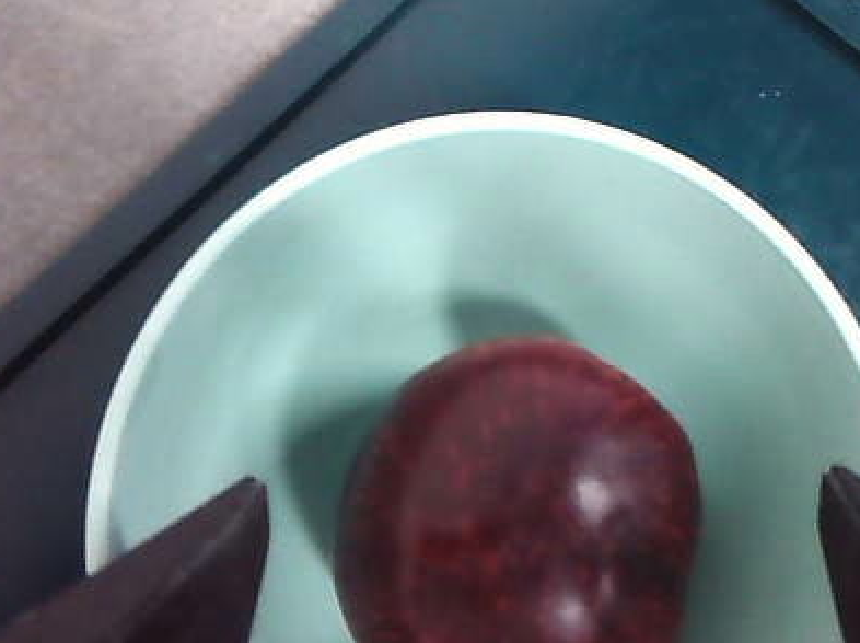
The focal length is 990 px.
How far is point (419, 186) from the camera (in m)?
0.185
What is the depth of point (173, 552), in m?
0.101
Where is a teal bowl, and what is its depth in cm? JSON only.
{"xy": [272, 305], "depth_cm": 18.4}
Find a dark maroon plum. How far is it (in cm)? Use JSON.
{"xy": [521, 534], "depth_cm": 15.1}
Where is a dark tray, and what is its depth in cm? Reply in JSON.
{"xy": [751, 42], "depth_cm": 24.2}
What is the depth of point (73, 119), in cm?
22.2
